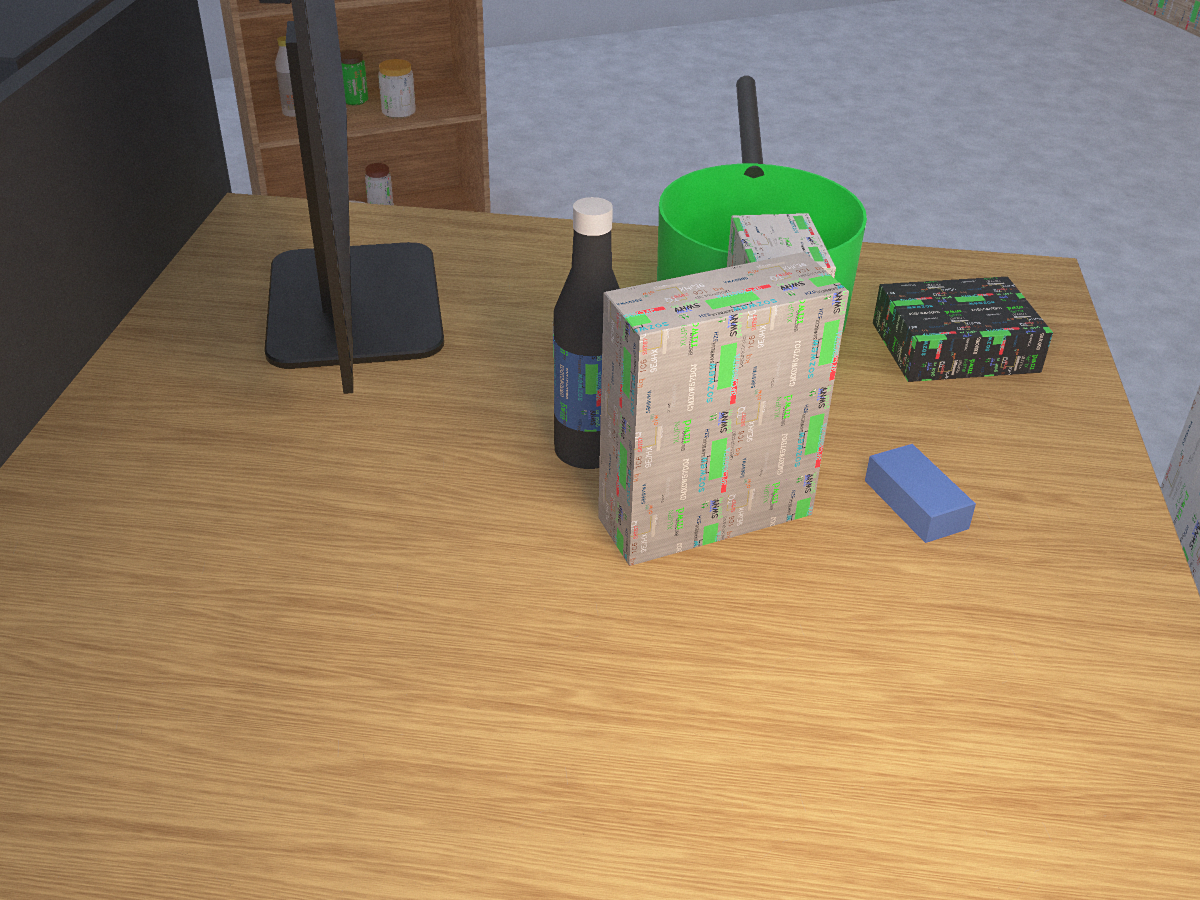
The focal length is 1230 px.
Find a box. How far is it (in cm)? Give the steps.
Pixel: (715, 402)
Endpoints: (601, 406), (828, 411)
Size in pixels = sqrt((828 - 601)^2 + (411 - 406)^2) = 227 px
Actual size: about 17.5 cm
Depth = focal length * actual size / size in pixels = 1230 * 17.5 / 227 = 94.8 cm
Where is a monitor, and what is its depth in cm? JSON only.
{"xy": [378, 270], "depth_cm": 128.8}
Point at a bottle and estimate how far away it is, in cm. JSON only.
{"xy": [582, 336], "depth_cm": 96.8}
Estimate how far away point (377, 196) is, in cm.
303.6
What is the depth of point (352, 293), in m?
1.251
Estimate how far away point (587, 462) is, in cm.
104.4
